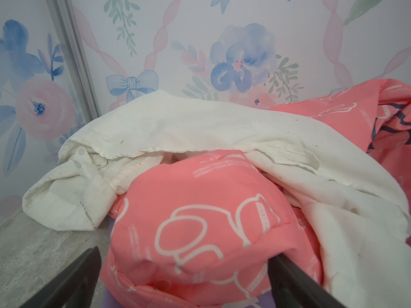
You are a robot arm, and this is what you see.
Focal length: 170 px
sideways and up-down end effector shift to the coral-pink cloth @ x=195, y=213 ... 0.8 centimeters right, 2.5 centimeters up
